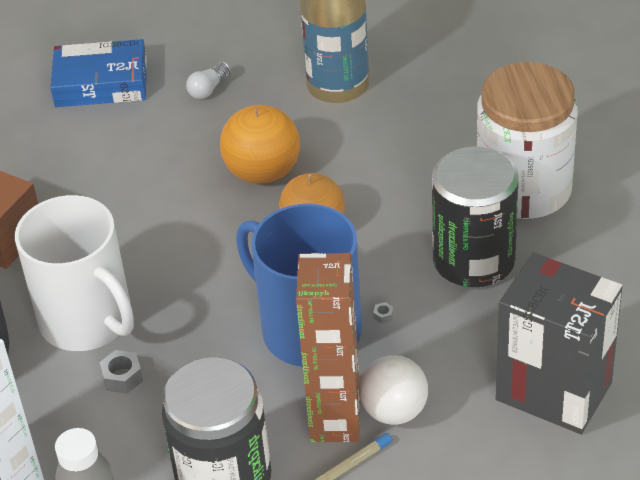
**Question:** which is deeper the point at (102, 77) or the nut seen at (119, 363)
**Answer:** the point at (102, 77)

**Question:** which is deeper the ball seen at (393, 389) or the point at (434, 65)
**Answer:** the point at (434, 65)

**Question:** which is deeper the point at (328, 406) or the point at (79, 58)
**Answer:** the point at (79, 58)

**Question:** which is deeper the box seen at (99, 73) or the point at (611, 328)
**Answer:** the box seen at (99, 73)

**Question:** which is deeper the point at (7, 472) or the point at (108, 27)
**Answer:** the point at (108, 27)

**Question:** How far is the ball seen at (393, 389) from the nut seen at (119, 363), in meters?
**Answer:** 0.25 meters

**Question:** how far away is the point at (611, 328) from the box seen at (99, 73)
[meters]
**Answer:** 0.62 meters

